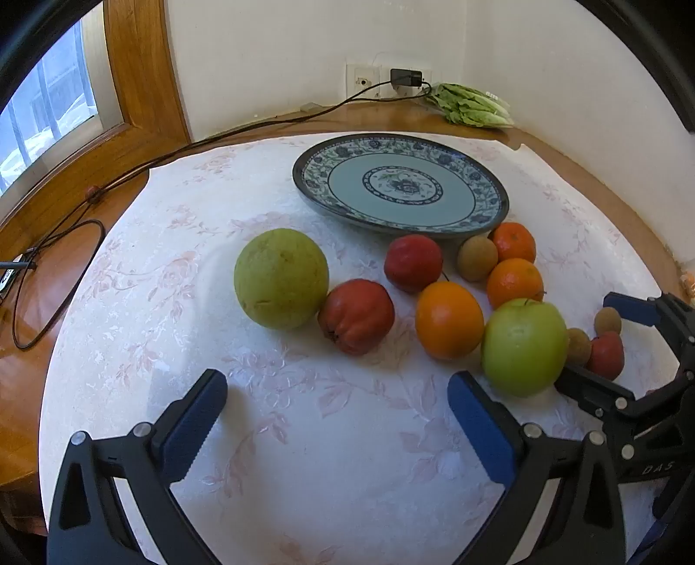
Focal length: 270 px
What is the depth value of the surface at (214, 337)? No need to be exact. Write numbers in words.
thirteen centimetres
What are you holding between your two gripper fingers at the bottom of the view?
I'm not holding anything; the gripper is open and empty.
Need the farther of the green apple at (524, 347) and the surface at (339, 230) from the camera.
the surface at (339, 230)
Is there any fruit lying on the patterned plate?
No, the plate is empty.
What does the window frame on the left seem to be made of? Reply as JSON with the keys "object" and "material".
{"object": "window frame", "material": "wood"}
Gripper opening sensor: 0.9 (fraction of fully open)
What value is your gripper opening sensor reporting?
0.9 of fully open
